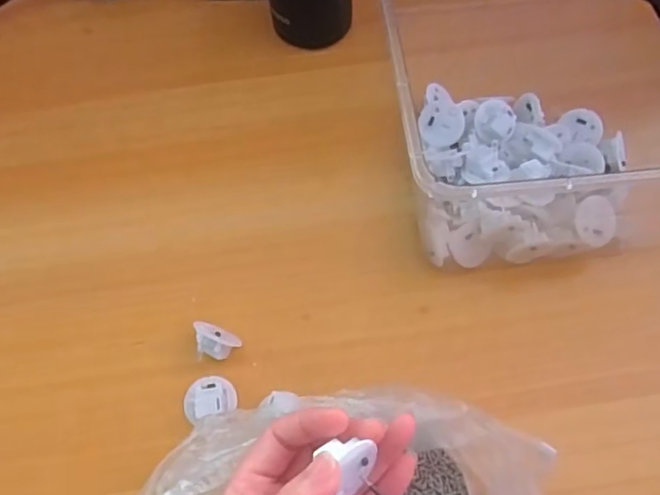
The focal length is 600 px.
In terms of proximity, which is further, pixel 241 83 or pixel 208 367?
pixel 241 83

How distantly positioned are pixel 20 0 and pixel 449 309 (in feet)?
1.675

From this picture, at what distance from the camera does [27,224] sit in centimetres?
45.3

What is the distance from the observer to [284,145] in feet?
1.576

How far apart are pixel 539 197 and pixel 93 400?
12.90 inches

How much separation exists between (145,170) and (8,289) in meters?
0.132

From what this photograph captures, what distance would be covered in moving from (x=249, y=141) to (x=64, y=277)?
0.173 meters

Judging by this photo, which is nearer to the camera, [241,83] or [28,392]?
[28,392]

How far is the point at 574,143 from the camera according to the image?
0.452 meters

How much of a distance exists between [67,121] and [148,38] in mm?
113

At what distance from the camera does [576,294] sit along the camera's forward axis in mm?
418

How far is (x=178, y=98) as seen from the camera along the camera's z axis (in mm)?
512

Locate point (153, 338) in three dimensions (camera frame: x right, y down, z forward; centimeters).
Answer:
(-12.0, 6.2, 40.8)

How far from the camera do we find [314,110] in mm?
493

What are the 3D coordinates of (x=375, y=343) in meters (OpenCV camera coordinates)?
(0.031, 0.064, 0.396)

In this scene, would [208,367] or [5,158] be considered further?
[5,158]

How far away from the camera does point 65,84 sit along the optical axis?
527mm

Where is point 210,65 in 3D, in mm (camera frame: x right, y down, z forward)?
(-105, -160, 530)

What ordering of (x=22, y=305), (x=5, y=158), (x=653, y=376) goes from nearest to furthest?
(x=653, y=376) < (x=22, y=305) < (x=5, y=158)

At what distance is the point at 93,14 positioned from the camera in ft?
1.894

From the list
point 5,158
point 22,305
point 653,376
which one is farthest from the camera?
point 5,158

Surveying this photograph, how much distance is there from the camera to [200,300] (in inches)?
16.49

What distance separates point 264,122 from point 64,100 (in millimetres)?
176
